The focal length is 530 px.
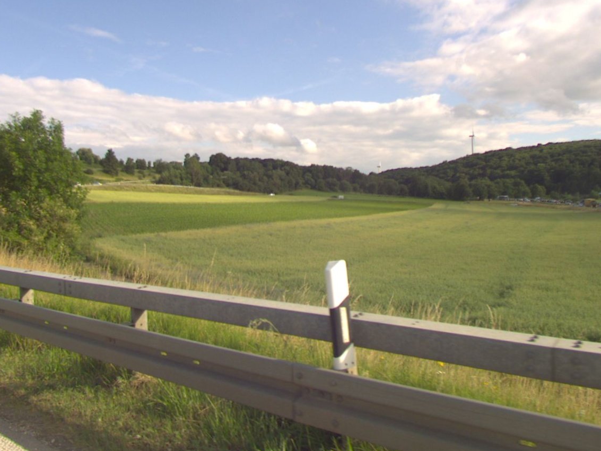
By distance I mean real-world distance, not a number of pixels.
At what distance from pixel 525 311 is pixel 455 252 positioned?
3916 cm

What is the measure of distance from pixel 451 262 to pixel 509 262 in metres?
6.24

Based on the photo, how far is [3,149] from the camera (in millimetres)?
23993

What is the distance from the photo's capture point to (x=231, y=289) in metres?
35.2

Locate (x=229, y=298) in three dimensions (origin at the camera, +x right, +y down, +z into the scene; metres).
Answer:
(-4.15, 4.14, 30.69)

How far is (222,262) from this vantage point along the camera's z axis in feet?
157

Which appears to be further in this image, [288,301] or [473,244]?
[473,244]

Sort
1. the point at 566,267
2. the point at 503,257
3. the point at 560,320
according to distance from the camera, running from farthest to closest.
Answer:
the point at 503,257, the point at 566,267, the point at 560,320

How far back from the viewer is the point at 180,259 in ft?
151

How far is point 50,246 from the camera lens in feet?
75.2

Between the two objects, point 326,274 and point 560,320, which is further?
point 326,274

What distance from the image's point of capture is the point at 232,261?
48.8 meters

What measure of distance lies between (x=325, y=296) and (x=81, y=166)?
17724 millimetres

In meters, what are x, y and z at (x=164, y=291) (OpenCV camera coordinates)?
(-8.93, 4.21, 34.22)

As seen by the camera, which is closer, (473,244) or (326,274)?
(326,274)

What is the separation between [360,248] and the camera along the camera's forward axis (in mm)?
68178

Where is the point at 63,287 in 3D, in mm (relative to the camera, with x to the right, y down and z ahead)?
(-5993, 1530, 13038)

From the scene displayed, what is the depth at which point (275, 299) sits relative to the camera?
3244 centimetres

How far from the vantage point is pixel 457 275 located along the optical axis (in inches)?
1828

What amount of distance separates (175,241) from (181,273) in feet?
62.4

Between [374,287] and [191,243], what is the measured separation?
27650 millimetres

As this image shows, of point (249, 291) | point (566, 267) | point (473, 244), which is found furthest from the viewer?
point (473, 244)

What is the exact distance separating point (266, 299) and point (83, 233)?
37.6 feet
